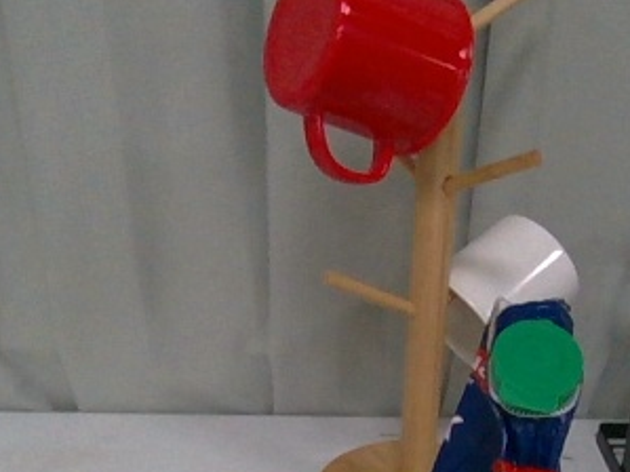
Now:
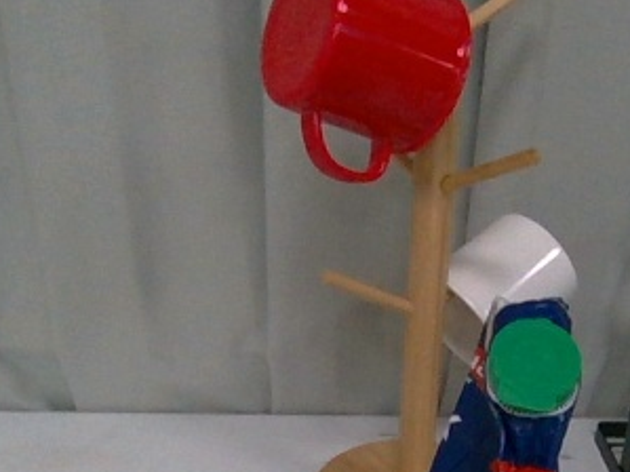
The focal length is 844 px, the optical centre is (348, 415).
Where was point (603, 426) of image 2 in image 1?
[605, 427]
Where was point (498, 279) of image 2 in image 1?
[500, 280]
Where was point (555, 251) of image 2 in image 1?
[556, 253]
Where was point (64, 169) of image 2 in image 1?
[67, 170]
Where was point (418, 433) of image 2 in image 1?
[419, 433]
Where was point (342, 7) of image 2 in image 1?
[345, 9]
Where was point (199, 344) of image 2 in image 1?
[201, 345]
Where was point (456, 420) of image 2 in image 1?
[457, 421]
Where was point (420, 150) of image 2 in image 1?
[422, 151]
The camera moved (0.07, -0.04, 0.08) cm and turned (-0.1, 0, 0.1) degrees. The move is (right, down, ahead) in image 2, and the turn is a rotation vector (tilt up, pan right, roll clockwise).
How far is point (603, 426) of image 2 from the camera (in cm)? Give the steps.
Same point in image 1: (605, 427)
Lens distortion: small
Without the rotation = (605, 427) rotated by (0.1, 0, -0.1) degrees = (605, 425)
Shift in x = 605 - 603 = 2 px, too small to triangulate
Depth by eye ≈ 61.4 cm
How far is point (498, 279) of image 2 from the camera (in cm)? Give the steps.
Same point in image 1: (500, 280)
Lens distortion: small
Without the rotation = (500, 280) rotated by (0.1, 0, -0.1) degrees = (500, 278)
Shift in x = 500 - 498 = 2 px, too small to triangulate
Depth by eye ≈ 45.8 cm
